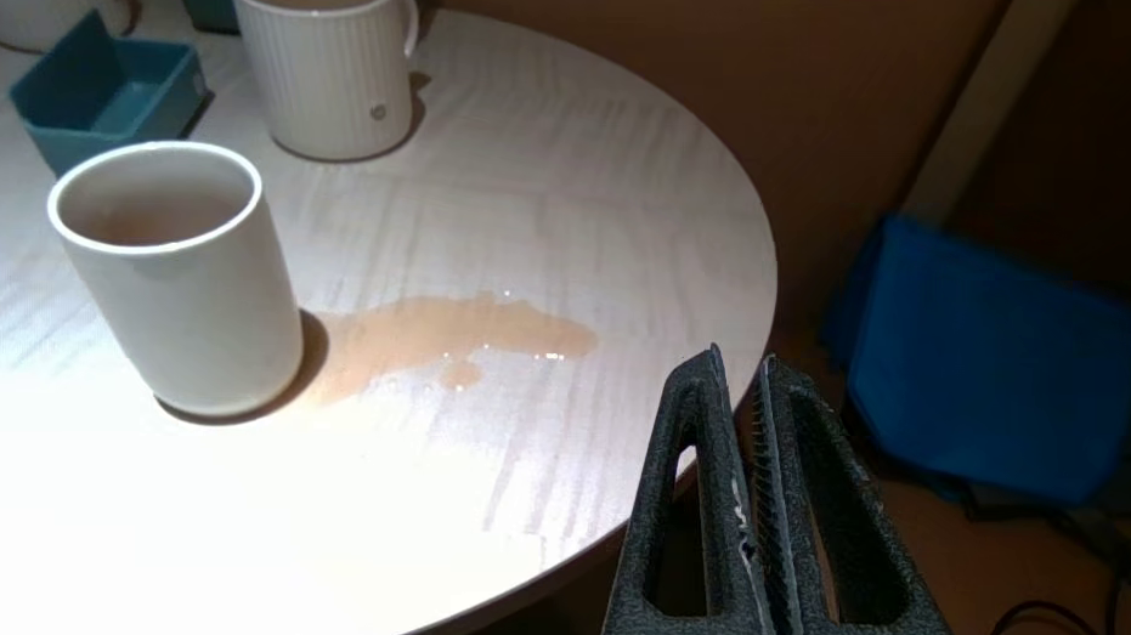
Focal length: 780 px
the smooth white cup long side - 120 mm.
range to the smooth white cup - 292 mm.
